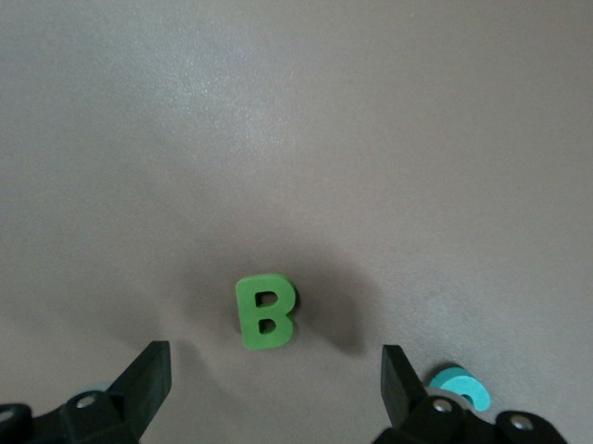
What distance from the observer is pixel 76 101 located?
6.04 inches

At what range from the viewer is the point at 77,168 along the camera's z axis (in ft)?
0.509

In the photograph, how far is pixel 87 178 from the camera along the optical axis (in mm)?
156

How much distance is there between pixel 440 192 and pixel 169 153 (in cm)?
12.1

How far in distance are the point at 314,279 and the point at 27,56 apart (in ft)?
0.512

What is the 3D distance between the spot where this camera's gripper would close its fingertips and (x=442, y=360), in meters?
0.076

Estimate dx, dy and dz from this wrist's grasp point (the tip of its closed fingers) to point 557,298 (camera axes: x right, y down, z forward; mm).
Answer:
(130, -29, 1)

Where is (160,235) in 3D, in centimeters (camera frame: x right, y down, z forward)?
(-6.1, 0.4, 15.8)

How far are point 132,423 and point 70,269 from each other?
0.077m

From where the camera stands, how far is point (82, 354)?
0.525 feet

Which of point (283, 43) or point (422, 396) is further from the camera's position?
point (283, 43)

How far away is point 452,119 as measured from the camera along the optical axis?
0.520ft

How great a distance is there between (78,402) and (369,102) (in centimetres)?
15.2

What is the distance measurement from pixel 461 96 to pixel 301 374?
14.4cm

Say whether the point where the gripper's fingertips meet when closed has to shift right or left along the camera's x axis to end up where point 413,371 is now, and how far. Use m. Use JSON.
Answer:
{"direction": "right", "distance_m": 0.051}

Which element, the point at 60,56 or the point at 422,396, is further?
the point at 60,56

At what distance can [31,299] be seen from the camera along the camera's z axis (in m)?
0.158

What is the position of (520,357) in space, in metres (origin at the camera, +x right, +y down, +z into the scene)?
(0.103, 0.062, 0.166)

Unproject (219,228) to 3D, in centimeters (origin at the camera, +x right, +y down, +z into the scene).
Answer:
(-3.5, 0.1, 15.9)

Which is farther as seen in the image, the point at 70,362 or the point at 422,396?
the point at 70,362

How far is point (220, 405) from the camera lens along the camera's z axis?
0.163 m

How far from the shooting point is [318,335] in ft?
0.534

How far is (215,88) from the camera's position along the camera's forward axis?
15.5 centimetres

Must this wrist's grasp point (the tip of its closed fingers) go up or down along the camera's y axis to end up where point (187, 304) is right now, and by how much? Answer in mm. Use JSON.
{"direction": "up", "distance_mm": 27}

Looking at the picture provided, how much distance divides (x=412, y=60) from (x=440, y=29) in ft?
0.060
